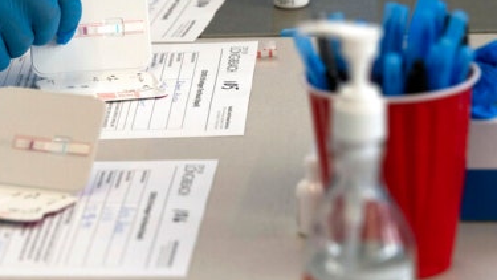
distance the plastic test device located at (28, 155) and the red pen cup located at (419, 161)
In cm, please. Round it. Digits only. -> 26
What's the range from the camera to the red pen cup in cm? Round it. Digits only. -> 107
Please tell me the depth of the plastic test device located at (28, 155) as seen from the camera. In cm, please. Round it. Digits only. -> 122
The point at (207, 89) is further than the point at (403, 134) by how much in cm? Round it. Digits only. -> 32
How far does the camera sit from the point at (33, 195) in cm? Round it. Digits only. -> 121
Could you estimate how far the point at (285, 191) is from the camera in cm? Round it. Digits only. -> 121
